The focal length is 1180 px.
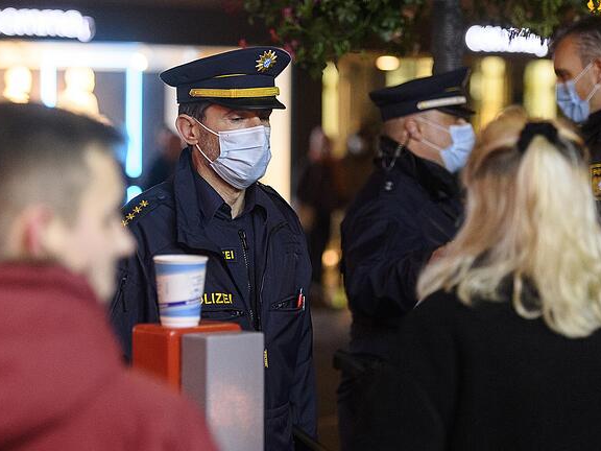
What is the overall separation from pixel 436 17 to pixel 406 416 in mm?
2571

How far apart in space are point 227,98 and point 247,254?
47 cm

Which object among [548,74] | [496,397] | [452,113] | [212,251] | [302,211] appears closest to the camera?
[496,397]

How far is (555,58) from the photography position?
4609mm

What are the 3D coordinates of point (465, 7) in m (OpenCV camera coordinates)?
(0.66, -0.86, 4.68)

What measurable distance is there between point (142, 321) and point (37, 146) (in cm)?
157

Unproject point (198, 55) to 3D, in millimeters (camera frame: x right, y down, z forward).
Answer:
(-923, -1538, 10678)

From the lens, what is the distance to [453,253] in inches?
91.6

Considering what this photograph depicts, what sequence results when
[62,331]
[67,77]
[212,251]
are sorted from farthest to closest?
[67,77]
[212,251]
[62,331]

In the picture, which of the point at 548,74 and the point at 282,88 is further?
the point at 548,74

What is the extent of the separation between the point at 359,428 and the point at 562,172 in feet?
2.12

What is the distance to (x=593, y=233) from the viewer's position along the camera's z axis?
226 cm

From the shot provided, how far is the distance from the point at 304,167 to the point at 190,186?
372 inches

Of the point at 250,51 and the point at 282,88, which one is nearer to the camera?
the point at 250,51

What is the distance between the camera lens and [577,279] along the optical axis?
220cm

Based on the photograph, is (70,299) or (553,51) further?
(553,51)

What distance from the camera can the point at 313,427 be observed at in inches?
138

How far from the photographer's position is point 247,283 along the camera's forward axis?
3.26 m

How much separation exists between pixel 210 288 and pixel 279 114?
27.6 ft

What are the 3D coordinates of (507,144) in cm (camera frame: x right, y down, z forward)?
(40, -16, 231)

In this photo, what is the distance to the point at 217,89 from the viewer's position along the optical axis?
344cm

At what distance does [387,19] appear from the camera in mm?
4289

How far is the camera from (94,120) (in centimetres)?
173
